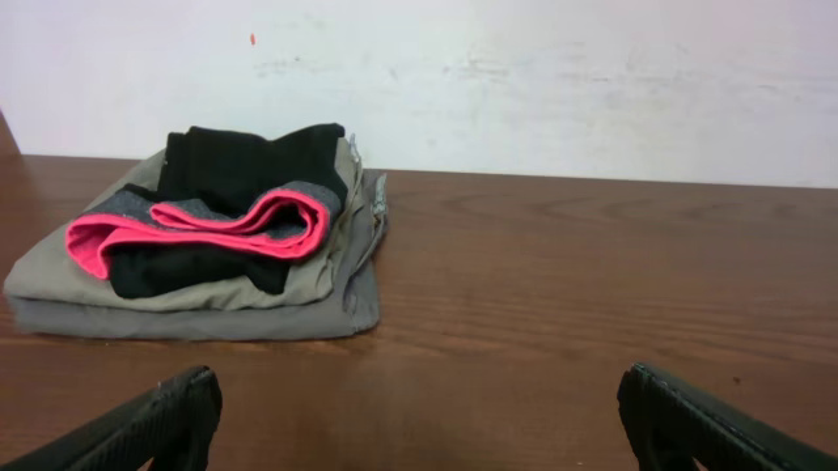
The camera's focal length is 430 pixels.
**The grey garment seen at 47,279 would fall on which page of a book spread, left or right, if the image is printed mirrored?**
right

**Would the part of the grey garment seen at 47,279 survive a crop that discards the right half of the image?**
yes

